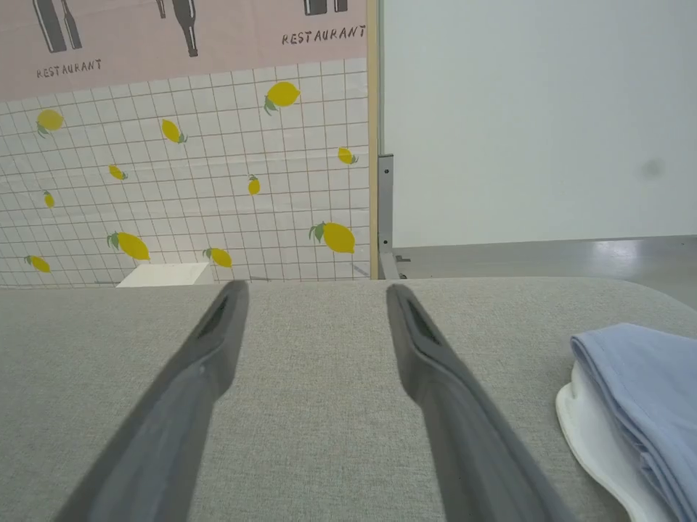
Prompt: How far away from the viewer does the garment located at <681, 406> sit?
Response: approx. 9.3 inches

Prompt: how far away is the white wall panel located at <566, 123> from the garment located at <681, 406>
Response: approx. 36.0 inches

Prompt: How much distance separates the camera from the white wall panel located at <566, 123>?
Response: approx. 37.9 inches

